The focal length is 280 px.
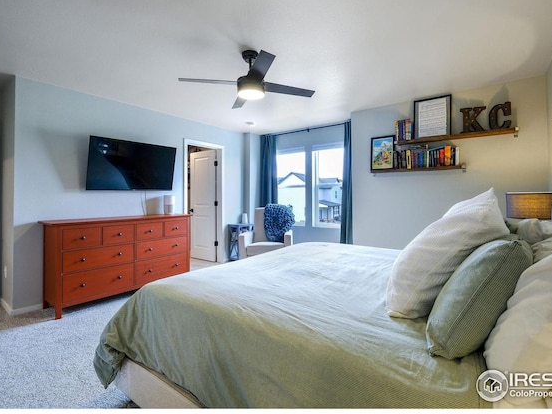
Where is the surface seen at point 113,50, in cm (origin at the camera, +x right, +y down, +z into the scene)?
(-139, -134, 242)

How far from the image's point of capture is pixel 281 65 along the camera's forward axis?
269cm

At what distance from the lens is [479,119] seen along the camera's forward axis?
10.6 feet

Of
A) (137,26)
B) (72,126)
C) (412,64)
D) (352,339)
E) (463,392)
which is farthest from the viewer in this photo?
(72,126)

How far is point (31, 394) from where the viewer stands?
172 centimetres

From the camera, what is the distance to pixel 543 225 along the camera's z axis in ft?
4.82

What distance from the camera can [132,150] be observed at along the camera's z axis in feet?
12.3

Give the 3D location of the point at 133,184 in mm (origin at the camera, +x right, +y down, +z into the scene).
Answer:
(-1914, -301, 3808)

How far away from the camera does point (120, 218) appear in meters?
3.35

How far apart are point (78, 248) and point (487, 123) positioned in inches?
184

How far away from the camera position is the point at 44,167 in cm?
312

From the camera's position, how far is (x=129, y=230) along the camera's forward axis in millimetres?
3328

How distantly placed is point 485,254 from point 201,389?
3.97 ft

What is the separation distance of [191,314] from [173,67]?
2421mm

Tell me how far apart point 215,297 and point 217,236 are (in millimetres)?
4062

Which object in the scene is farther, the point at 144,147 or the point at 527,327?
the point at 144,147

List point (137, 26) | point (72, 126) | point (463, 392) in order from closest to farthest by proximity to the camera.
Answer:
point (463, 392) → point (137, 26) → point (72, 126)

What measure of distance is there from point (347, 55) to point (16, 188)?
139 inches

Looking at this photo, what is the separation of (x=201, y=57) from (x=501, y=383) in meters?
2.82

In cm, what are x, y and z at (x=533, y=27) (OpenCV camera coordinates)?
(192, -134, 207)

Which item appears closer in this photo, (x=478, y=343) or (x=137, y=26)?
(x=478, y=343)

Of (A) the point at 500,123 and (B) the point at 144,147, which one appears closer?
(A) the point at 500,123

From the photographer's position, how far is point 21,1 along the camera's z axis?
184 centimetres
